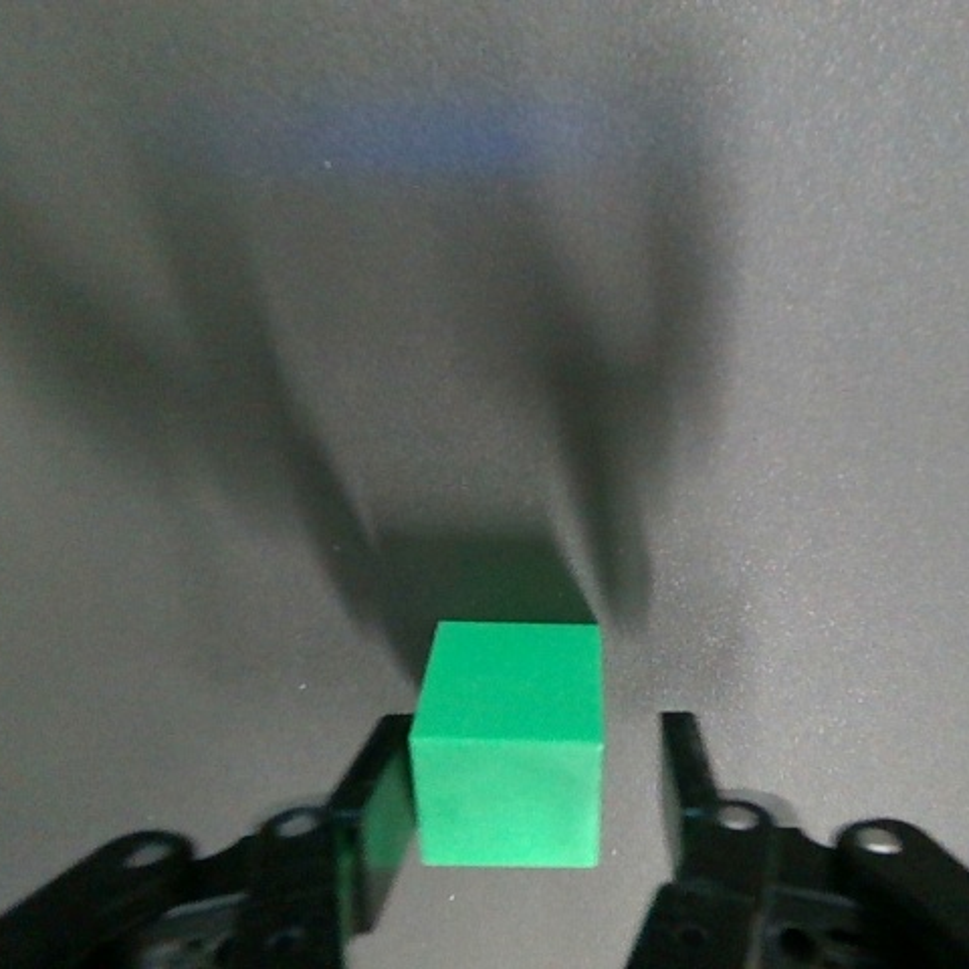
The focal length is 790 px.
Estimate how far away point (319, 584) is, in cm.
15.7
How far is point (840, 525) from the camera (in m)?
0.152
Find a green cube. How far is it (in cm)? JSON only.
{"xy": [513, 743], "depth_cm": 13.8}
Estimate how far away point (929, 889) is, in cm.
9.7
